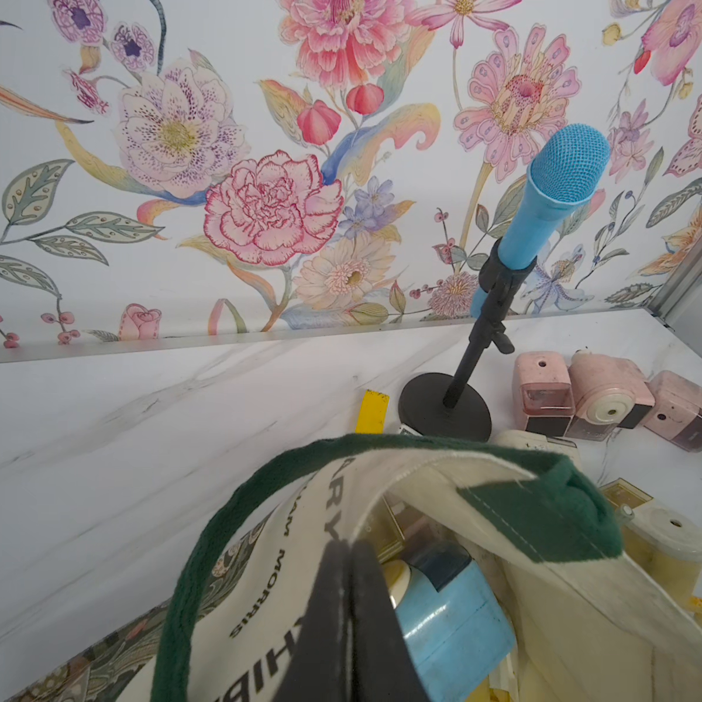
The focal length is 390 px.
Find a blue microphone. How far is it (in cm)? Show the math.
Location: (565, 169)
Opposite edges: (526, 178), (570, 213)
Apparent size = √((570 - 526)² + (213 - 178)²) = 56 px
Actual size ≈ 3.9 cm
Distance from the camera = focal length · actual size / apparent size = 390 · 3.9 / 56 = 27.2 cm
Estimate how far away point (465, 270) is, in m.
0.58
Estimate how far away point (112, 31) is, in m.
0.32
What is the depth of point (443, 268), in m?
0.57
